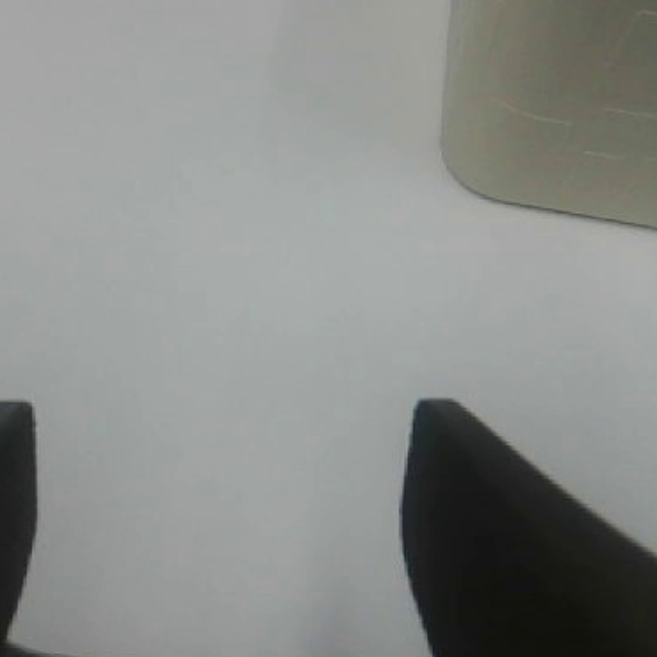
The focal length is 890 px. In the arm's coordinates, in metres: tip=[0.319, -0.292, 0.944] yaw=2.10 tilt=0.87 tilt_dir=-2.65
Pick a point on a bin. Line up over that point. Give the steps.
Bin: at (631, 36)
Where the gripper would land: (176, 625)
Gap right in the picture ≈ 0.150 m
Gap up in the picture ≈ 0.179 m
Picture right, in the arm's axes = (cos(yaw), sin(yaw)) = (cos(2.10), sin(2.10)) = (-0.505, 0.863)
Picture up, in the arm's axes = (-sin(yaw), cos(yaw)) = (-0.863, -0.505)
Move = gap right × picture right + gap up × picture up = 0.150 × (-0.505, 0.863) + 0.179 × (-0.863, -0.505) = (-0.230, 0.039) m
Target = tip + move = (0.319, -0.292) + (-0.230, 0.039) = (0.089, -0.253) m
Distance to move = √((-0.230)² + 0.039²) = 0.233 m
Lined up before moving (within 0.02 m)? 0.233 ≥ 0.02, so no
